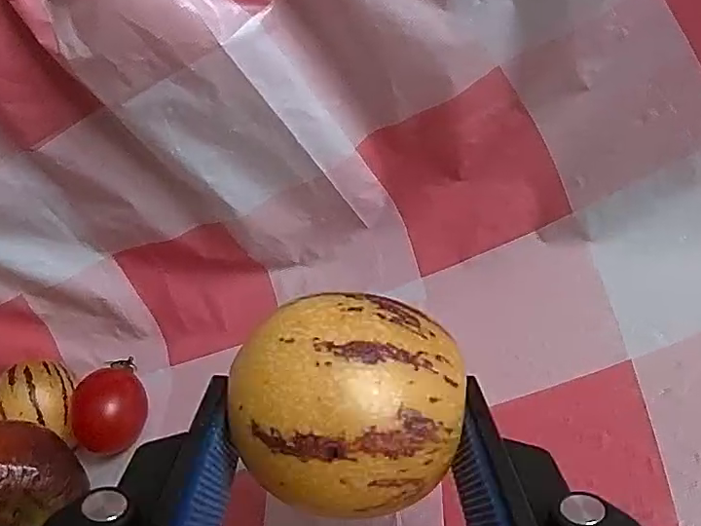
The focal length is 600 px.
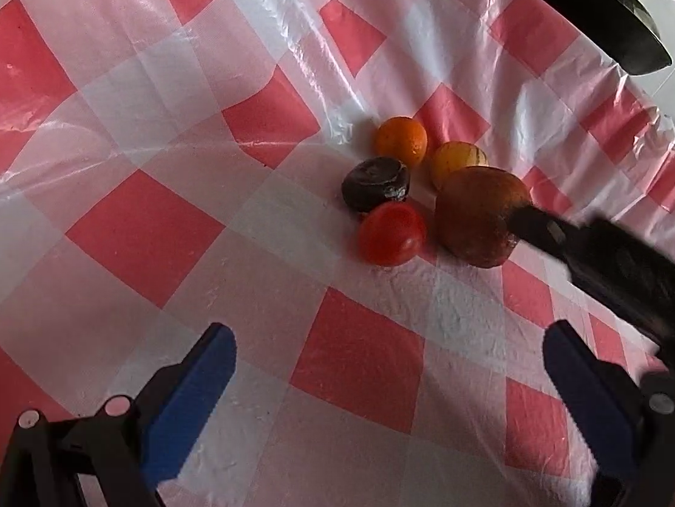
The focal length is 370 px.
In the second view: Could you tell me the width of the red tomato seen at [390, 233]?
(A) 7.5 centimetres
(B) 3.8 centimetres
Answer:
B
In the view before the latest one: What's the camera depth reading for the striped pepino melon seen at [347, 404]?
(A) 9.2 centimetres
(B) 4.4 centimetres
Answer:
A
